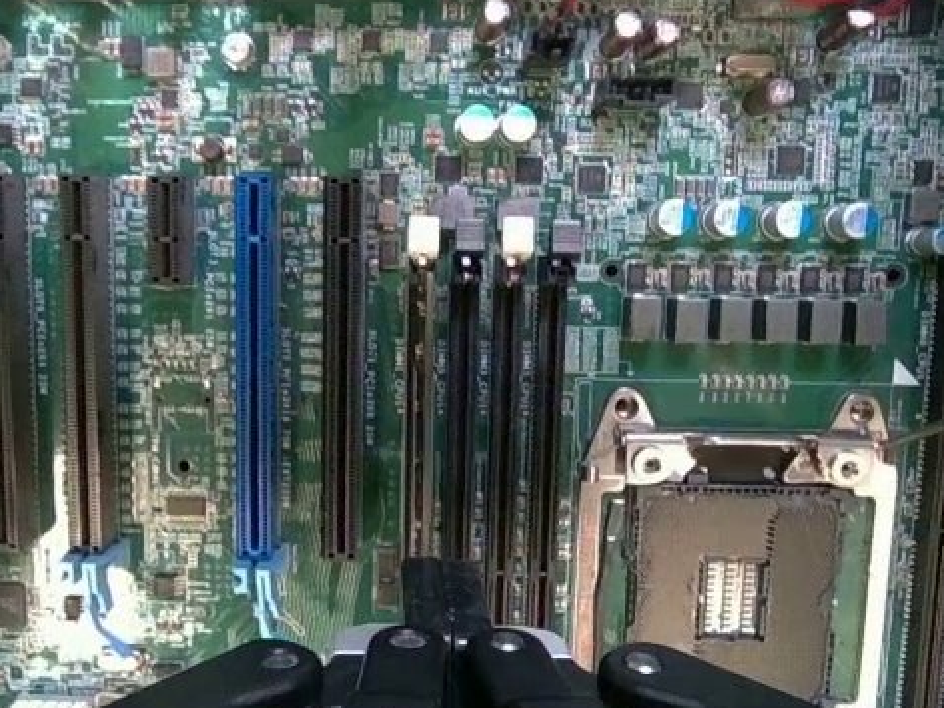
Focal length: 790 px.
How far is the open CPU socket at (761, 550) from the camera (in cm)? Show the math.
Actual span ≈ 7.8 cm
Edge pixels: (575, 542), (890, 557)
Span in the image = sqrt((890 - 575)^2 + (557 - 542)^2) = 315 px
Depth = focal length * actual span / span in the image = 790 * 7.8 / 315 = 19.6 cm
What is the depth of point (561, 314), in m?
0.18
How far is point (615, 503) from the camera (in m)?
0.19
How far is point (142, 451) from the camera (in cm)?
19.6
